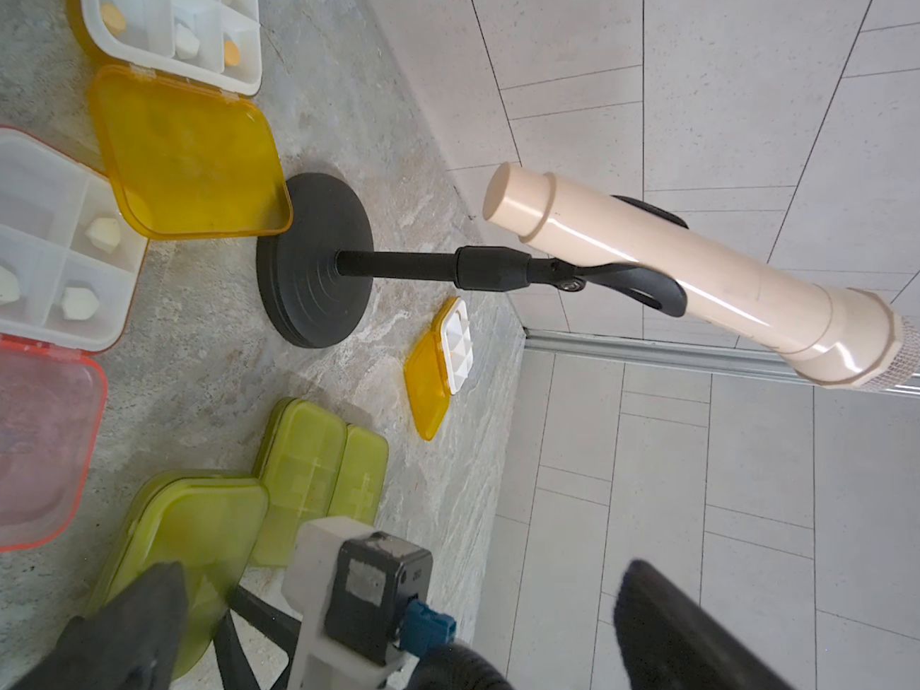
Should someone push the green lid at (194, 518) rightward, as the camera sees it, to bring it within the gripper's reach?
Yes

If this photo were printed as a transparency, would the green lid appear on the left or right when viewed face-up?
Left

